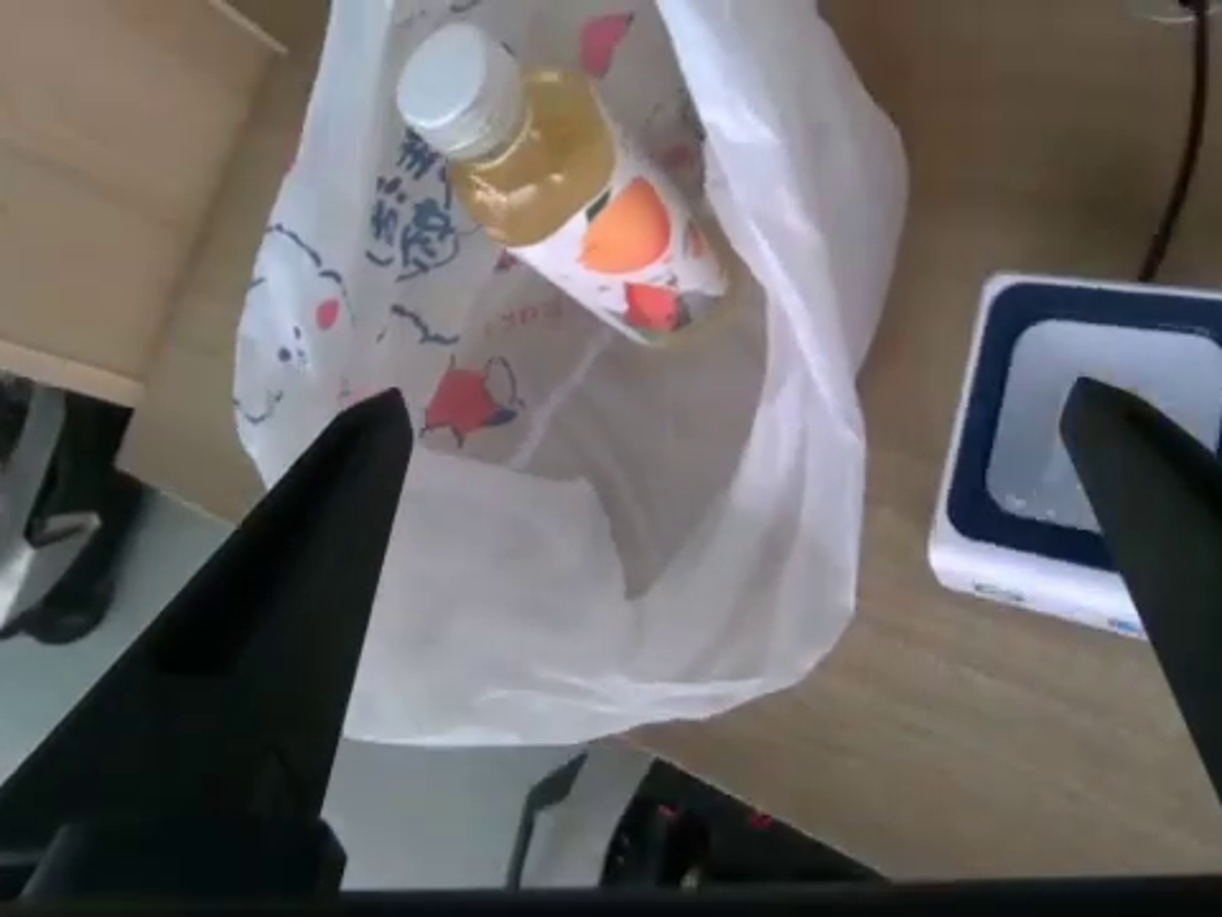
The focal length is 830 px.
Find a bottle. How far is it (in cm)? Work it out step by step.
Pixel: (571, 199)
Edges: (491, 236), (621, 133)
Size in the image = √((621 - 491)² + (236 - 133)²) = 166 px
Real size ≈ 6.1 cm
Depth = focal length · real size / size in the image = 830 · 6.1 / 166 = 30.5 cm
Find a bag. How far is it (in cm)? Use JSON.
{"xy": [614, 594], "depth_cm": 38.2}
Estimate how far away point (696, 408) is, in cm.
40.4
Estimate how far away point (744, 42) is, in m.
0.264
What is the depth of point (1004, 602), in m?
0.309
